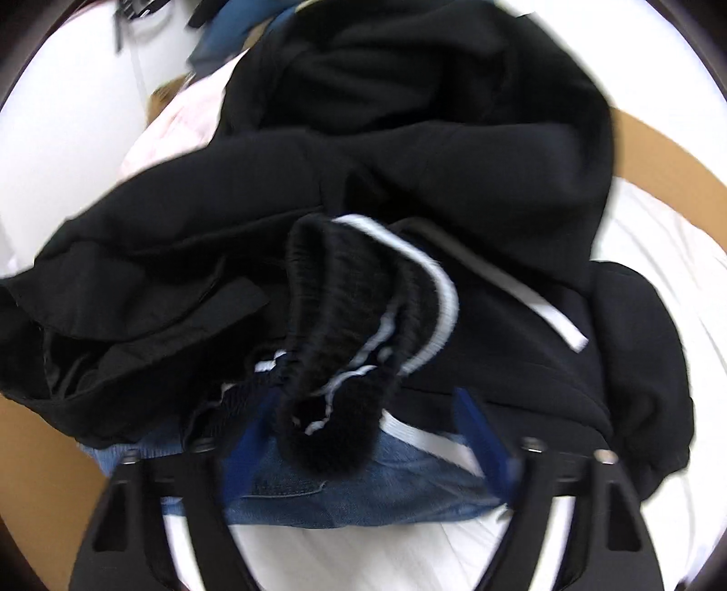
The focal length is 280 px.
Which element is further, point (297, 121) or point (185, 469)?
point (297, 121)

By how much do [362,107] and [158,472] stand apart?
0.245 m

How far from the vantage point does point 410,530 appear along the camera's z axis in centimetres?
15.2

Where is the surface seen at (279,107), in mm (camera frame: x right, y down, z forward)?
(-71, -171, 181)

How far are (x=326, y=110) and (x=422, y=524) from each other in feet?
1.056

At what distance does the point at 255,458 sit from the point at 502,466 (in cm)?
7.6

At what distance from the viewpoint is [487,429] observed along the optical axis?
0.253 ft

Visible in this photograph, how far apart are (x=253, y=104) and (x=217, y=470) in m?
0.251

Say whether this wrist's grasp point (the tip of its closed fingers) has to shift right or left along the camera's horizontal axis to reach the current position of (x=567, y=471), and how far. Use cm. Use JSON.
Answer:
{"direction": "right", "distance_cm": 6.1}

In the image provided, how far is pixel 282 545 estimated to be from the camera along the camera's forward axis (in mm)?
148

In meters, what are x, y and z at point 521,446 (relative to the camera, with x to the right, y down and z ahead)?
(0.048, 0.041, 0.068)

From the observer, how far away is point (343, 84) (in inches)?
6.37

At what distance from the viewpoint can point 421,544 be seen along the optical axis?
145 mm

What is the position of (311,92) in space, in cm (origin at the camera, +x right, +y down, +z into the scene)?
(-4.3, -17.5, 17.1)

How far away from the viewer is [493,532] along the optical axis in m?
0.139

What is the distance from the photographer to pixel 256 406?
0.086 m

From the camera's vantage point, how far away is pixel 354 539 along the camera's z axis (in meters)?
0.152

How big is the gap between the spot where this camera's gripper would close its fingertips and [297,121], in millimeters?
209

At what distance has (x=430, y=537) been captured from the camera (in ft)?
0.483

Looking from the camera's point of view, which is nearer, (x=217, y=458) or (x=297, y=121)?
(x=217, y=458)

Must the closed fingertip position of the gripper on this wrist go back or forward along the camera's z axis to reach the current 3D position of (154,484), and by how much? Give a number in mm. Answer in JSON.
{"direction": "back", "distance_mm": 80}

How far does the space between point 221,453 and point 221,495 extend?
0.52 inches

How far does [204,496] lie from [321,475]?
1.88 inches

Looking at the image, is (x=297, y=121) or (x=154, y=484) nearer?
(x=154, y=484)

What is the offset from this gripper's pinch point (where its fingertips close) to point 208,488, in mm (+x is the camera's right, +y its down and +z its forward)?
(-39, 10, -79)
